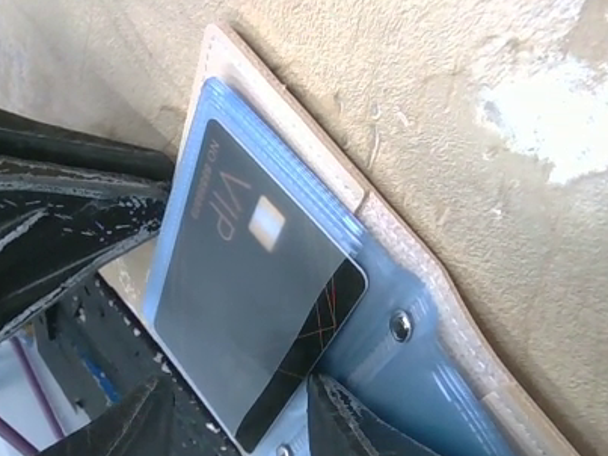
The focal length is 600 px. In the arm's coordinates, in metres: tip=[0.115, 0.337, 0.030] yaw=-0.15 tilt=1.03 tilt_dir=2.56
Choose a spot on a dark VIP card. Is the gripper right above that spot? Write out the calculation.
Dark VIP card: at (263, 290)
Where the gripper would land: (271, 373)
Error right in the picture ≈ -0.003 m
Error up in the picture ≈ 0.023 m
Picture right, in the arm's axes = (cos(yaw), sin(yaw)) = (cos(-0.15), sin(-0.15)) = (0.989, -0.149)
Picture up, in the arm's axes = (-sin(yaw), cos(yaw)) = (0.149, 0.989)
Move = error right × picture right + error up × picture up = -0.003 × (0.989, -0.149) + 0.023 × (0.149, 0.989) = (0.000, 0.023) m
New position = tip + move = (0.115, 0.337) + (0.000, 0.023) = (0.115, 0.360) m
Distance to move = √(0.000² + 0.023²) = 0.023 m
Lined up (within 0.02 m)? 0.023 ≥ 0.02, so no
